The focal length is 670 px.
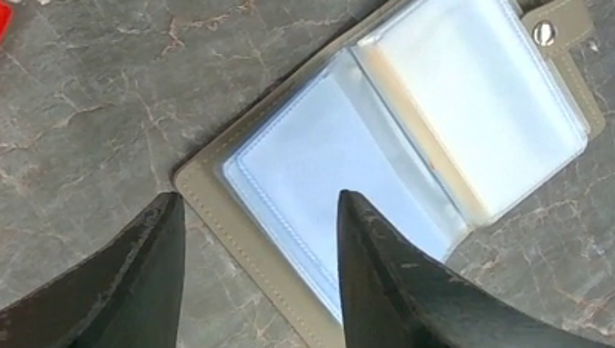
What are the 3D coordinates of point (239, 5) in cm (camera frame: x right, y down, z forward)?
(-2.5, -6.2, 24.0)

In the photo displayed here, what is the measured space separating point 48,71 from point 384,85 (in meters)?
0.121

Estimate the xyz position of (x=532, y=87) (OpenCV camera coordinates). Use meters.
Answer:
(0.088, -0.035, 0.266)

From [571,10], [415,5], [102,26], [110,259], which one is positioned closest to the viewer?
[110,259]

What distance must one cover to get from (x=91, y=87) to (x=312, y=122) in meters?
0.079

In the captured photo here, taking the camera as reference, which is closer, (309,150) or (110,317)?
(110,317)

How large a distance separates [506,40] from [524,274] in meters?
0.111

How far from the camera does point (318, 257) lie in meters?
0.249

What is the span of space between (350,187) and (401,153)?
0.026 metres

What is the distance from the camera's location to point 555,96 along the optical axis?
10.57 inches

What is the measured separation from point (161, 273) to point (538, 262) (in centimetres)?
23.9

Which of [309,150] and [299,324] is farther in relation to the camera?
[299,324]

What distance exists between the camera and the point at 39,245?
0.230 m

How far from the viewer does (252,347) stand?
267 millimetres

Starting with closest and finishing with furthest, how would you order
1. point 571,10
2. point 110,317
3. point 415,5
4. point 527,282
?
point 110,317
point 415,5
point 571,10
point 527,282

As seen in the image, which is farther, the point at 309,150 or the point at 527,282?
the point at 527,282

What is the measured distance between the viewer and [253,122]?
0.814ft

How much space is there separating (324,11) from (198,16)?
0.049m

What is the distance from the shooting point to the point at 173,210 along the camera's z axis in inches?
5.03

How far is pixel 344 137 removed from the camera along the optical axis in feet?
0.821

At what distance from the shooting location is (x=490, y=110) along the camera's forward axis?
26.2 cm

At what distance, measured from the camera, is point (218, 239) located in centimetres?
25.3

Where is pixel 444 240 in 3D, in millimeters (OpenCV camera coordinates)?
(55, 27, 278)
